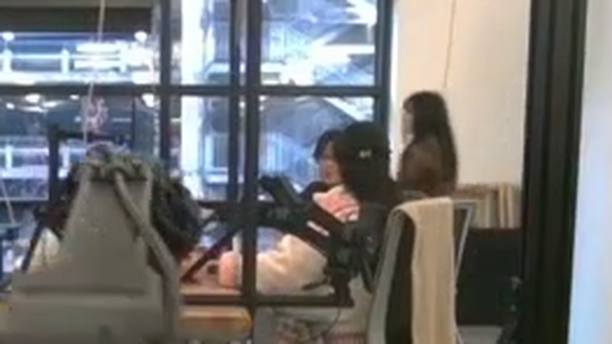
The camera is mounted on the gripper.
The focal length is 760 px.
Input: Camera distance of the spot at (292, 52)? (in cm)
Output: about 468.1 cm
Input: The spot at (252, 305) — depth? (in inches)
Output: about 79.6 in
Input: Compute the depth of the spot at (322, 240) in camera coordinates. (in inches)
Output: about 86.4 in
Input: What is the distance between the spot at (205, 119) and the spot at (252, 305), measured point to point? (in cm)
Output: about 260.0 cm
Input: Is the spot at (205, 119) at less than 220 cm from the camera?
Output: no
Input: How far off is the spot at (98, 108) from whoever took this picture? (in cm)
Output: about 441.6 cm
